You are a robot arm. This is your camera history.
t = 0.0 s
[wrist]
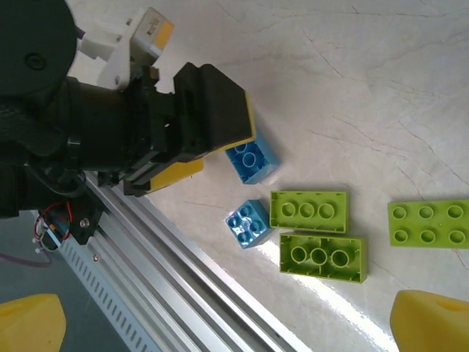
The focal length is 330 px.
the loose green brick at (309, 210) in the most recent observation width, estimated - 3 centimeters
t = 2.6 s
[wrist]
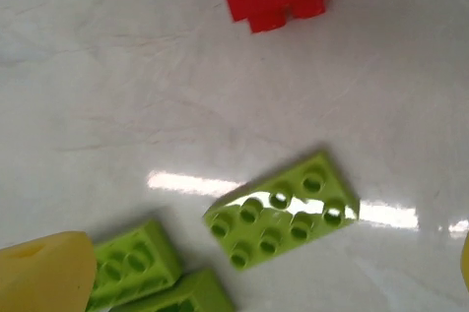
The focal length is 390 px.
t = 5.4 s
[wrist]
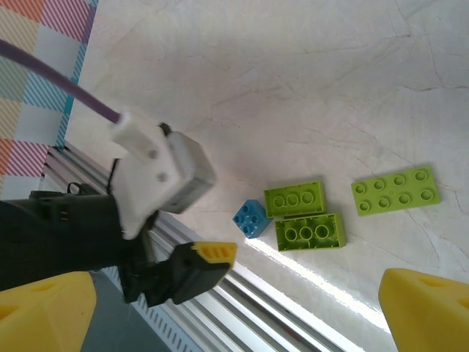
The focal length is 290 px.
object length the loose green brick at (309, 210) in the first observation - 6 centimeters
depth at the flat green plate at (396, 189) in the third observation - 25 centimeters
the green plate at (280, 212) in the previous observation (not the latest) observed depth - 16 centimeters
